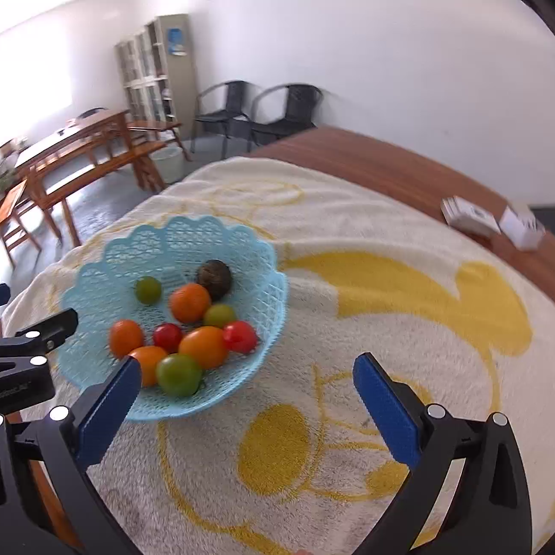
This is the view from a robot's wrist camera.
the blue basket at (170, 253)/the red tomato at (241, 338) farther from lens: blue basket
farther item, the dark brown wrinkled fruit at (212, 276) vs the green tomato at (179, 374): dark brown wrinkled fruit
required jaw opening for the red tomato at (241, 338) (millimetres): 24
